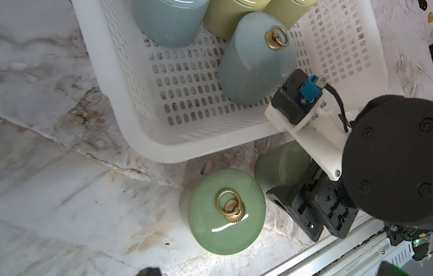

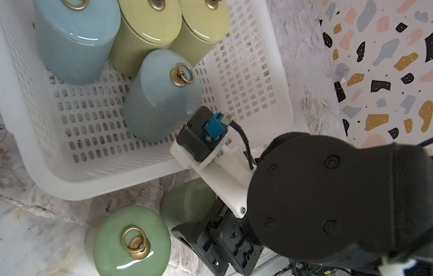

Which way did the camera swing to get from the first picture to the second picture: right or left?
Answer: Right.
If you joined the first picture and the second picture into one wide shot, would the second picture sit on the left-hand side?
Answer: No.
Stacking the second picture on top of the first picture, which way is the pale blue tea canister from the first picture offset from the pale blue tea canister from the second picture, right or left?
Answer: Right.
